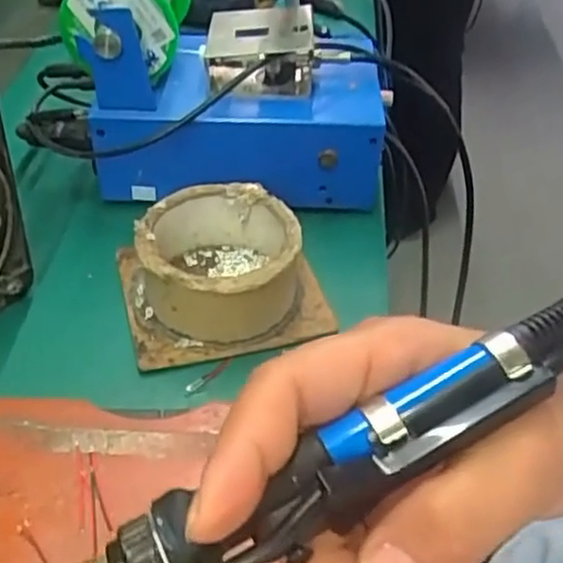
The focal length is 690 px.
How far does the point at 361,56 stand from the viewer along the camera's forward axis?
43.9cm

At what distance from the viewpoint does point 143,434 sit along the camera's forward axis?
288 millimetres

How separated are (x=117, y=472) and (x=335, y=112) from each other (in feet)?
0.811

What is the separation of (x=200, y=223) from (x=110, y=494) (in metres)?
0.186

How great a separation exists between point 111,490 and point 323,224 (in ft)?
0.809

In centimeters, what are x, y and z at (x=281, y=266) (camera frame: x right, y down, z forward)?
(-0.1, -0.8, 35.2)

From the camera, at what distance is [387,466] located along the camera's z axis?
0.176 m

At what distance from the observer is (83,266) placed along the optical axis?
1.500 feet

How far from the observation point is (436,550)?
16.9cm

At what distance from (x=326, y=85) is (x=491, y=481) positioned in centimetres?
32.1

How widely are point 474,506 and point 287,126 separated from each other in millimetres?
286

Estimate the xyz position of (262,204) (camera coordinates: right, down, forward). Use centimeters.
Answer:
(-1.2, -4.4, 39.4)

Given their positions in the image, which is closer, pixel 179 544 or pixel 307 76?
pixel 179 544

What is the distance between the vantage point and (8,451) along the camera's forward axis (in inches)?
10.95

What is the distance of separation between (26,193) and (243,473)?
0.367m

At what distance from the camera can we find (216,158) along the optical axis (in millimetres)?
433

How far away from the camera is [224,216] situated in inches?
16.09

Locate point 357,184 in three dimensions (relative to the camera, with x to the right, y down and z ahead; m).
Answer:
(0.046, -0.061, 0.442)

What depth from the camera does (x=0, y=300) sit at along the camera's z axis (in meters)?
0.384
